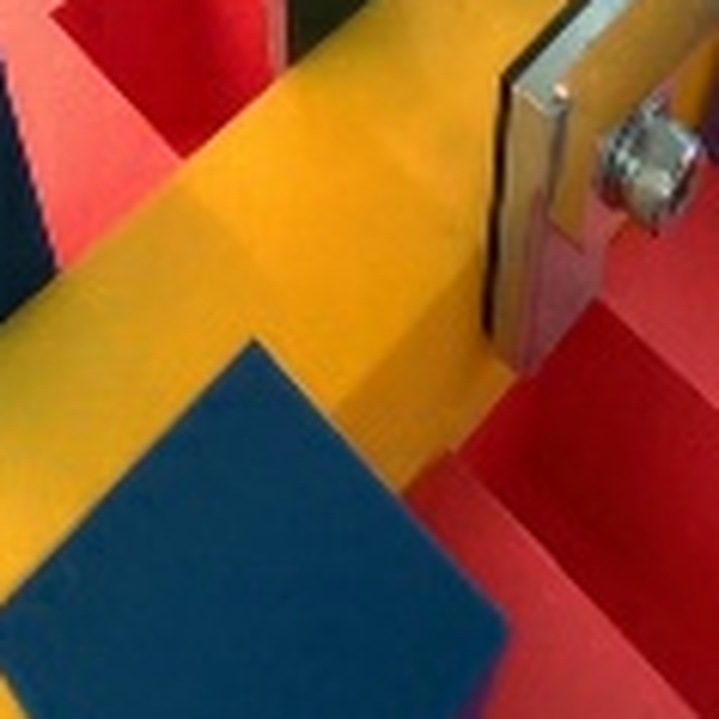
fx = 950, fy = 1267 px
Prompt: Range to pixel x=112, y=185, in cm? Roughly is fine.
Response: The depth is 17 centimeters.

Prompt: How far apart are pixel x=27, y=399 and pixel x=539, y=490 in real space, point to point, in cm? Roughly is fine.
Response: I get 11 centimeters.

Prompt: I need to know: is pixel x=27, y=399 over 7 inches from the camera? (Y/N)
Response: N

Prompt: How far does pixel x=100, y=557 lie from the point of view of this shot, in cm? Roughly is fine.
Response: Its depth is about 8 centimeters.

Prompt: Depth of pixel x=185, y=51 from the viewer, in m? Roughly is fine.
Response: Around 0.22 meters.

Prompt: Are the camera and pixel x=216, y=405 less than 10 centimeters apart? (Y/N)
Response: Y

